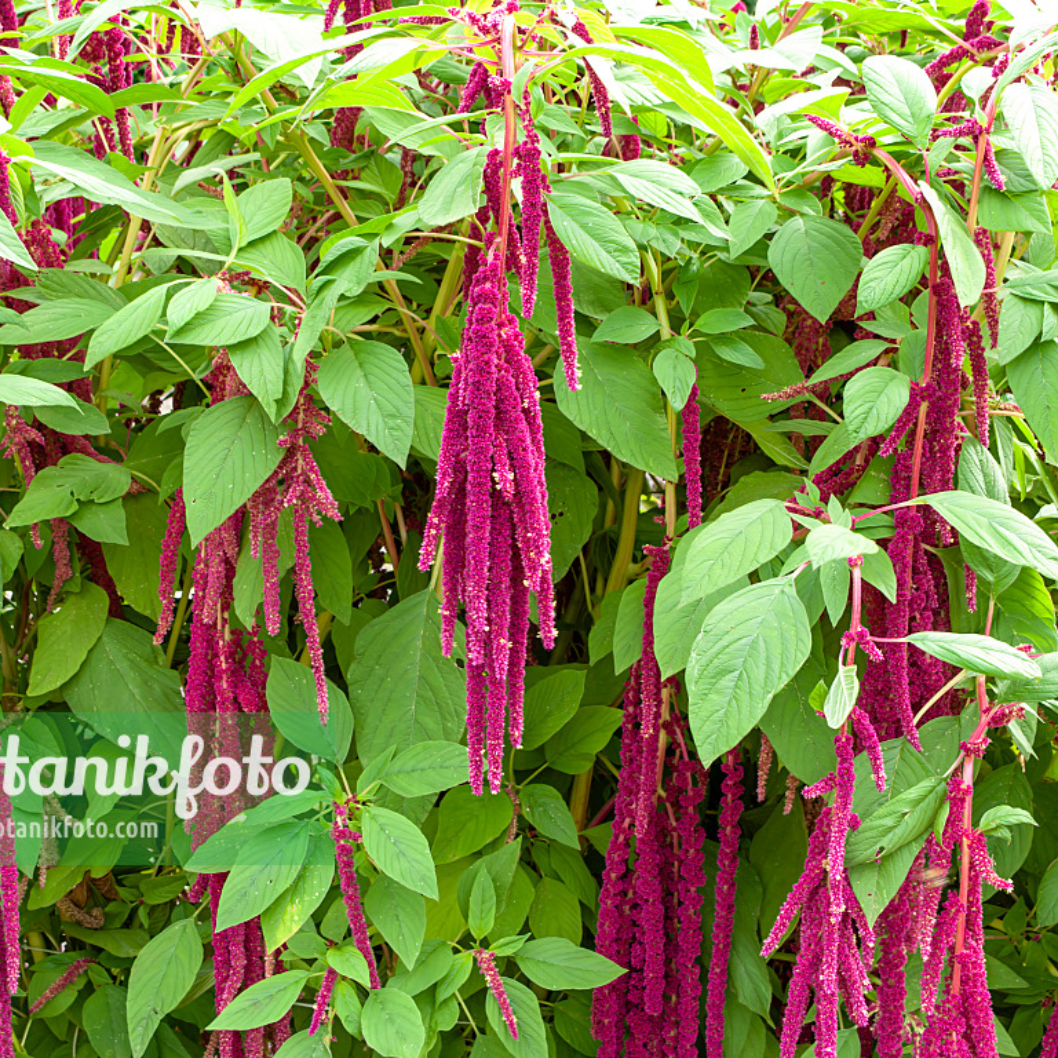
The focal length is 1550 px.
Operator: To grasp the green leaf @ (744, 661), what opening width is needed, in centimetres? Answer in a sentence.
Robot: I'd say 6.0 cm.
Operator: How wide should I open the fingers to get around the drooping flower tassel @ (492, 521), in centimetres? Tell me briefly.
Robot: Close to 6.8 cm.
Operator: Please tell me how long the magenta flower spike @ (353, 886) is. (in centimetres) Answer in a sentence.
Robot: I'd say 13.5 cm.
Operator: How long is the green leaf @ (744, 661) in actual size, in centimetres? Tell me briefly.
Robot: About 12.3 cm.
